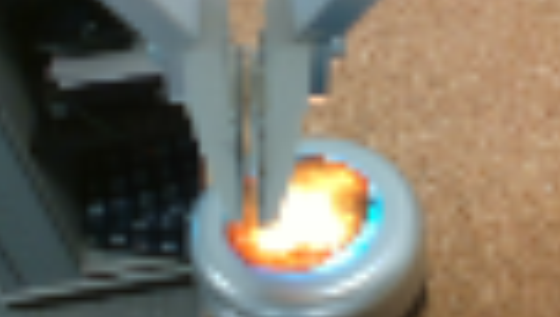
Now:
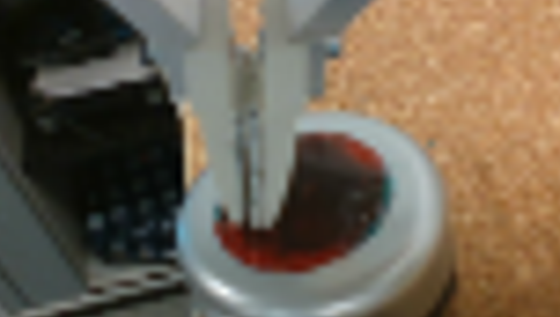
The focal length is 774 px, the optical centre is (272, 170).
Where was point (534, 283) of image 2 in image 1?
[495, 305]
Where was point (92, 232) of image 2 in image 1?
[91, 219]
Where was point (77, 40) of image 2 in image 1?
[92, 32]
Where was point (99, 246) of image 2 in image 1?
[98, 235]
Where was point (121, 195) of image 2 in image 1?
[123, 186]
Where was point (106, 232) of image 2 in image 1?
[106, 221]
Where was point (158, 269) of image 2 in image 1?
[153, 261]
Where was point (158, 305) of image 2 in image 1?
[150, 297]
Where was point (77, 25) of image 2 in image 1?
[96, 17]
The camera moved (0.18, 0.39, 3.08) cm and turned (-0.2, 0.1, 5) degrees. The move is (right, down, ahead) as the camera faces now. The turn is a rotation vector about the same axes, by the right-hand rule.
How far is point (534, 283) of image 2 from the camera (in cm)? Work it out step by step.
Same point in image 1: (495, 305)
Lens distortion: small
Corrected for the turn = (495, 305) rotated by (0.2, -0.1, -5) degrees = (504, 282)
Disparity in x = 504 - 534 = -30 px
Pixels from centre = 504 - 272 = 232 px
Depth = (focal length * move right - pixels from centre * move ahead) / disparity = (774 * 0.18 - 232 * 3.08) / (-30) = (139.32 - 714.56) / (-30) = -575.24 / (-30) = 19.2 cm
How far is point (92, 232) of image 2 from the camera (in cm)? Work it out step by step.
Same point in image 1: (91, 219)
Lens distortion: small
Corrected for the turn = (91, 219) rotated by (0.2, -0.1, -5) degrees = (94, 232)
Disparity in x = 94 - 92 = 2 px, too small to triangulate
Estimated depth ≈ 177.4 cm
